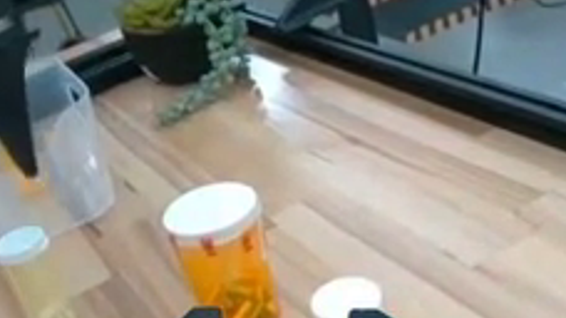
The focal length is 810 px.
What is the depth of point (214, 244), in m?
0.368
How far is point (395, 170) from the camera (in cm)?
50.1
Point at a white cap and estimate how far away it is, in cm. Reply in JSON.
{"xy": [209, 212], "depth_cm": 37.8}
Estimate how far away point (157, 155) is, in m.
0.613
